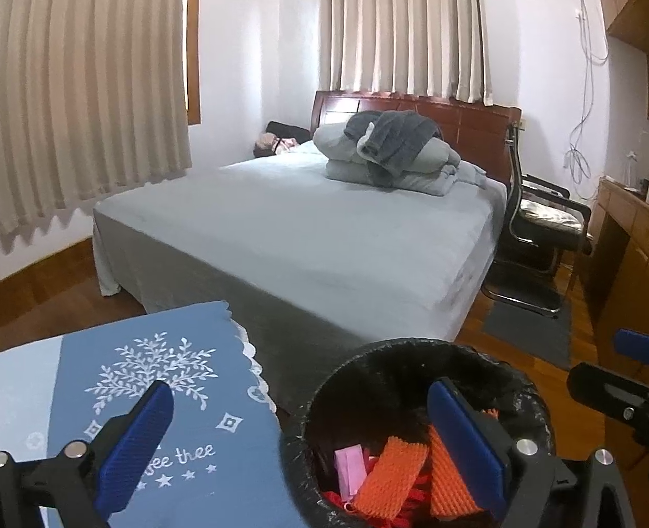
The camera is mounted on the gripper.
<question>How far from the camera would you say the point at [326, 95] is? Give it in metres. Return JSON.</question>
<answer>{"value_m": 2.60}</answer>
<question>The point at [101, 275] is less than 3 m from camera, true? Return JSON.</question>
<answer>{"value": true}</answer>
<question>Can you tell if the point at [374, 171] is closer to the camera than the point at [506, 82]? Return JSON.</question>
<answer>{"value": true}</answer>
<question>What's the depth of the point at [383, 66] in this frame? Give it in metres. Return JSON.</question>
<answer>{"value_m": 2.20}</answer>
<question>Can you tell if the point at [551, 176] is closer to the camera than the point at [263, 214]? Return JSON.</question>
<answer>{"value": false}</answer>
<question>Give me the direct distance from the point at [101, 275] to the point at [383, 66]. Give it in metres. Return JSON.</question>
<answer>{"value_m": 2.51}</answer>
